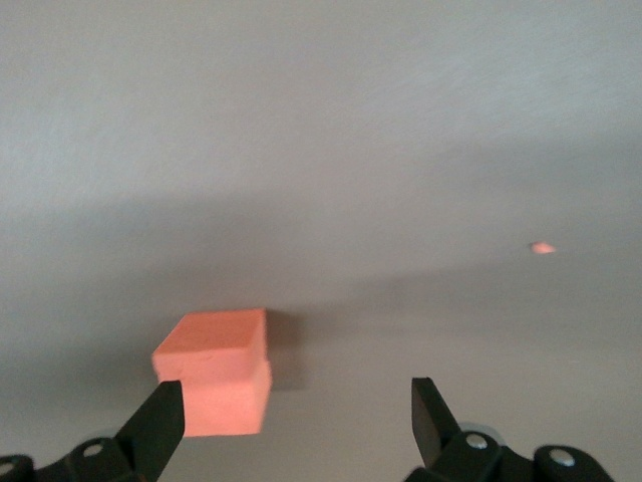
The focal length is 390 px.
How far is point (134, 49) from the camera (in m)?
0.247
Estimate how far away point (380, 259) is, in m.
0.283
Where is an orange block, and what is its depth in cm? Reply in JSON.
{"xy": [215, 351], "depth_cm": 22.1}
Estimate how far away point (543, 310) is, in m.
0.290
